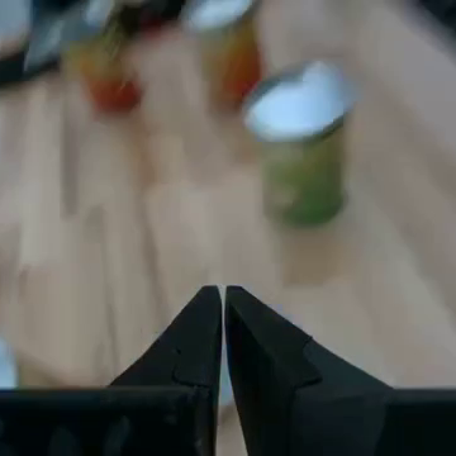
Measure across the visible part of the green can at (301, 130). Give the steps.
Physical size ≈ 11.5 cm
Opposite edges: (286, 70), (325, 222)
Size in pixels = √((325 − 286)² + (222 − 70)²) = 157 px
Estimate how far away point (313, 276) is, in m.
0.297
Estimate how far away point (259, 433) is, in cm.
7.3
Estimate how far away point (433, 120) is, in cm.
34.7
